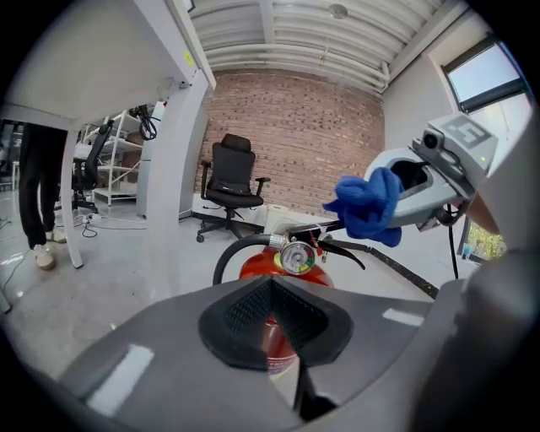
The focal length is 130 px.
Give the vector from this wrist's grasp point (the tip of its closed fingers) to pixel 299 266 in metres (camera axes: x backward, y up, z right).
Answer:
(-0.017, -0.002, 0.024)

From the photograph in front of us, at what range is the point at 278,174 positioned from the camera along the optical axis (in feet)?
5.21

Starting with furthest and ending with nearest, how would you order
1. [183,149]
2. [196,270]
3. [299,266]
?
[196,270]
[183,149]
[299,266]

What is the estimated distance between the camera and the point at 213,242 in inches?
42.28

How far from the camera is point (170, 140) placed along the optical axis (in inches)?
7.12

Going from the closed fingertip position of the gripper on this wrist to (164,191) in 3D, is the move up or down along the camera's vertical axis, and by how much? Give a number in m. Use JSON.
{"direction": "up", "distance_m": 0.095}

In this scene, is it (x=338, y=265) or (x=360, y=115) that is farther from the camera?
(x=360, y=115)

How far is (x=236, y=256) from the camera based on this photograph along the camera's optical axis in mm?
926

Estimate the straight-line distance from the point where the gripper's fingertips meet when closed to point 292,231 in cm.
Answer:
5.1

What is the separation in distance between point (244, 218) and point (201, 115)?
1493 mm

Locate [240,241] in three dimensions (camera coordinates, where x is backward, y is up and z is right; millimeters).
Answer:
(-158, -36, -35)

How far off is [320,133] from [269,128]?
675mm

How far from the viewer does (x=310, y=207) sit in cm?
162.1

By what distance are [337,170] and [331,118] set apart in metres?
0.76

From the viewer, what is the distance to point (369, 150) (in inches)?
56.16

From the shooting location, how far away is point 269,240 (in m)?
0.15

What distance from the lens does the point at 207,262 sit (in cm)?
76.4

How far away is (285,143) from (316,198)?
2.697 ft

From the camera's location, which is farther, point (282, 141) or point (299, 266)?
point (282, 141)

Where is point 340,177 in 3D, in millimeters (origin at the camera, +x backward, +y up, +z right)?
(-1531, 480, 950)

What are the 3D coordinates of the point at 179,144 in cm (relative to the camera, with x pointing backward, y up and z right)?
(-19.9, 13.4, -17.3)

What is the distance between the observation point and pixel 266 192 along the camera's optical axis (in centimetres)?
163.2

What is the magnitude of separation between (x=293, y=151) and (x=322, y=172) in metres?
0.47

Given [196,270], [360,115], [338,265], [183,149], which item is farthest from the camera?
[360,115]

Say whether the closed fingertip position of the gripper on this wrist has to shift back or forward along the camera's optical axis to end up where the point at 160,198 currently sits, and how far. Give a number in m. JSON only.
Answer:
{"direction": "forward", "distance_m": 0.088}

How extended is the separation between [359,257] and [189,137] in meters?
1.81

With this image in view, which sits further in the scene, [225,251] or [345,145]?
[345,145]
